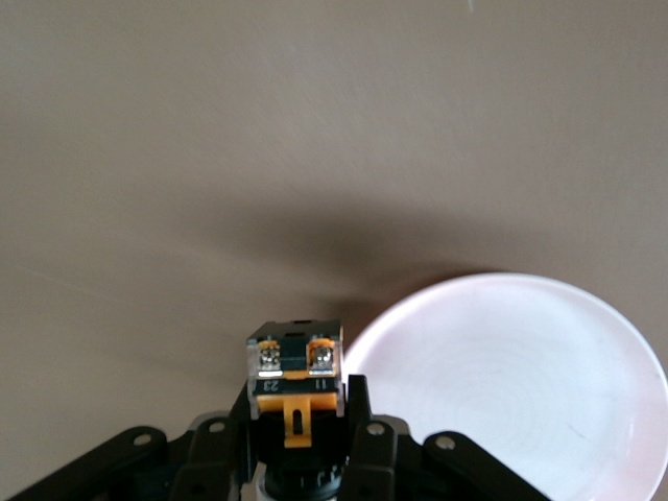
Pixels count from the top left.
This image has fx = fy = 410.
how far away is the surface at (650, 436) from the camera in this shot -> approximately 222mm
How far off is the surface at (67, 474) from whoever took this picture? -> approximately 98mm
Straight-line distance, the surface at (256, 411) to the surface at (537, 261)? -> approximately 170mm
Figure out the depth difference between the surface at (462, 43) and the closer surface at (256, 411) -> approximately 75mm
